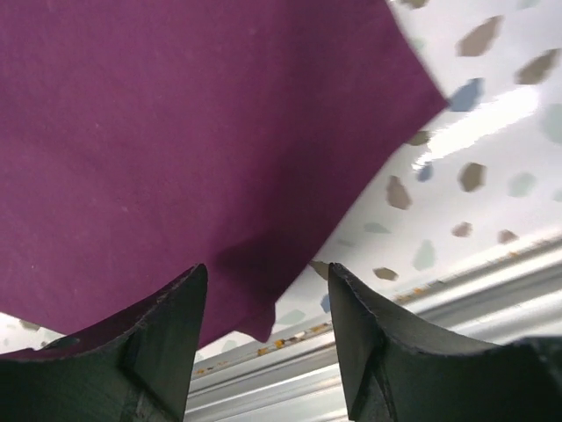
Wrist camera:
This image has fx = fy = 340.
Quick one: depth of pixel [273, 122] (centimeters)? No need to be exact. Depth: 19 cm.
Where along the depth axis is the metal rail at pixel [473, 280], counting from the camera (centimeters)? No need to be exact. Estimated at 20 cm.
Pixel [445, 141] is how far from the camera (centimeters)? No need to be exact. 18 cm, roughly.
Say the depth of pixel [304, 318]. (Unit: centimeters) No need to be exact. 24 cm or so.
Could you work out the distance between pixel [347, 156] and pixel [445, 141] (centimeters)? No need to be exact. 5 cm
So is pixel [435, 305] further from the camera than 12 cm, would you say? Yes
